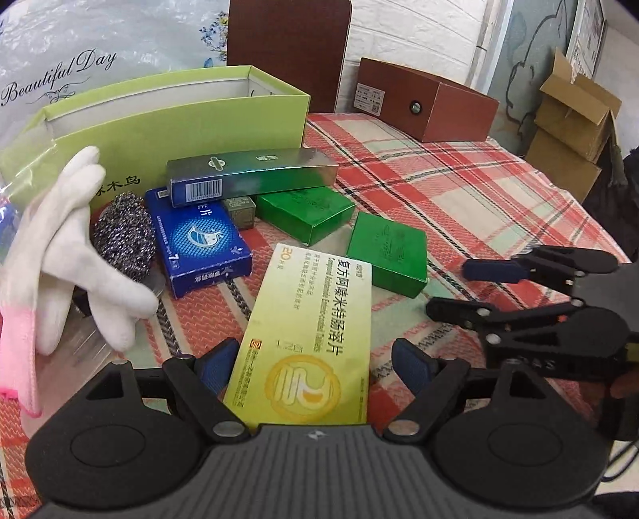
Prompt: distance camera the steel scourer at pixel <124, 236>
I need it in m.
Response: The camera is 0.151 m from the steel scourer at pixel <124, 236>.

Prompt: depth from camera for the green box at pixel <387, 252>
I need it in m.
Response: I'd say 0.210 m.

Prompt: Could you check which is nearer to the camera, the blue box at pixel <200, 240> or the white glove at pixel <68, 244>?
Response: The white glove is closest.

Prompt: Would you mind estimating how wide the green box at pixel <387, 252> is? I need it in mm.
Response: 60 mm wide.

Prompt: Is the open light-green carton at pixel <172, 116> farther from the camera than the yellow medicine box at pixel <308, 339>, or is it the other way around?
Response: That's the open light-green carton.

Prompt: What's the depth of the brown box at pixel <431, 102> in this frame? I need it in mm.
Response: Estimated at 381 mm.

